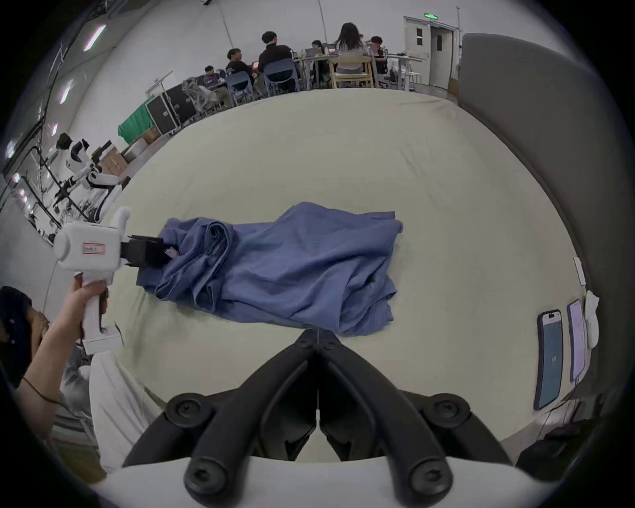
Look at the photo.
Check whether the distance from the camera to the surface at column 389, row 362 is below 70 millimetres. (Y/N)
N

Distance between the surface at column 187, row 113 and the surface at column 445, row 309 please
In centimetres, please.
around 632.6 centimetres

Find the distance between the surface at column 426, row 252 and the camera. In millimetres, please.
around 242 millimetres

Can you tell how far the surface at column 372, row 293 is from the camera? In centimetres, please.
around 20.7 centimetres

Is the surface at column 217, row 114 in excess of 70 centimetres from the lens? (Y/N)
Y

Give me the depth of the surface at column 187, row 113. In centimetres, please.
around 340.2 centimetres

